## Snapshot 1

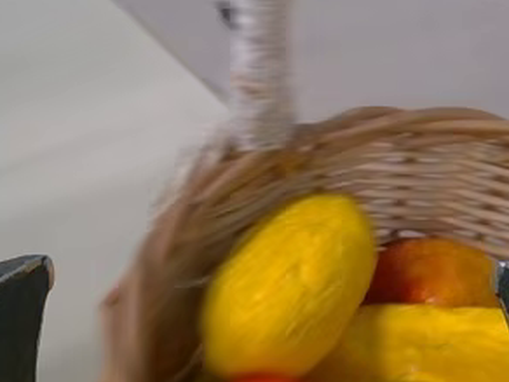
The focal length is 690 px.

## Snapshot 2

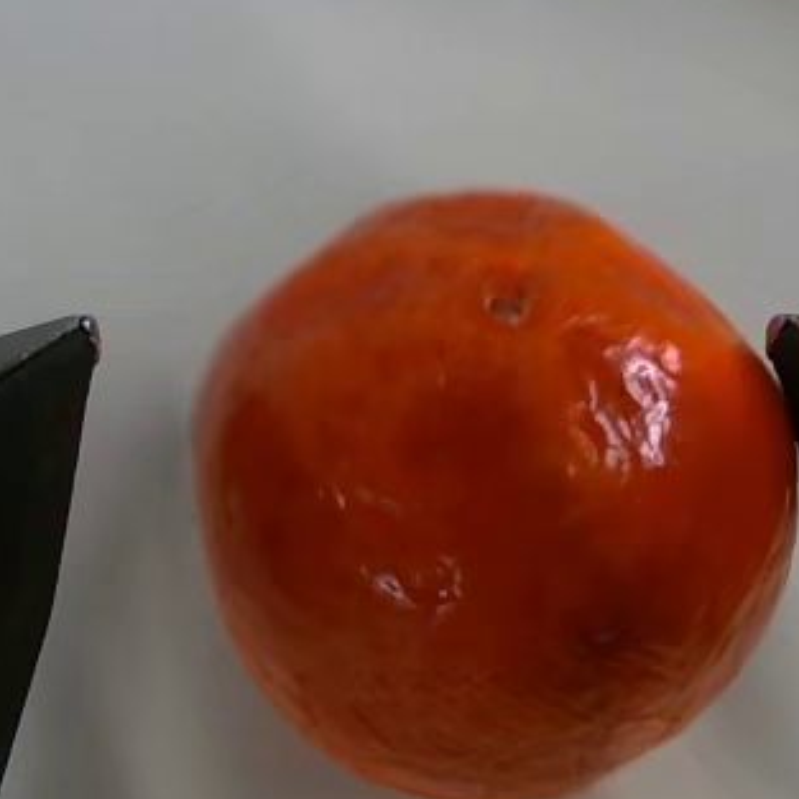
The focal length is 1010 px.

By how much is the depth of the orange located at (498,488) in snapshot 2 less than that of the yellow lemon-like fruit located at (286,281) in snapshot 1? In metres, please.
0.120 metres.
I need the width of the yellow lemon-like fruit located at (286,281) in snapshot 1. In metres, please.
0.044 metres.
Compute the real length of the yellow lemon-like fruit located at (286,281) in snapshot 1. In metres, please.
0.072 metres.
